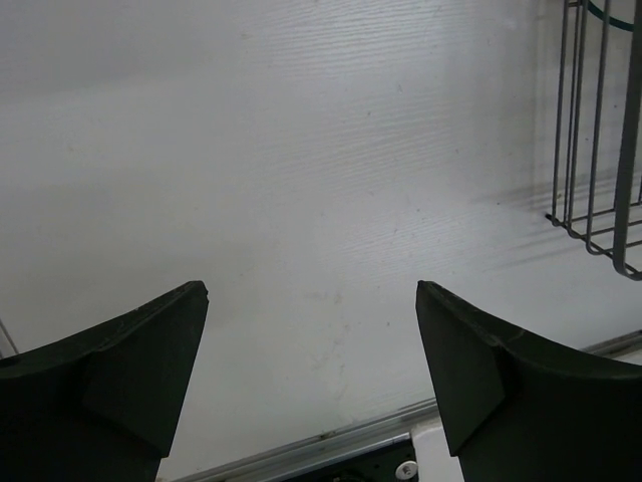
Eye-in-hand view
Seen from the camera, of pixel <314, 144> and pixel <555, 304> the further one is pixel <555, 304>.
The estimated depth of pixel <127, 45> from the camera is 27.6 centimeters.
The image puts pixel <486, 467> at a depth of 8.8 centimeters.
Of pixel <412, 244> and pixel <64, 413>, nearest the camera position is pixel <64, 413>.
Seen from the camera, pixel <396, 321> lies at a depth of 40.5 centimeters.
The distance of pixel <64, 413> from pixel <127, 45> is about 28.4 centimeters.
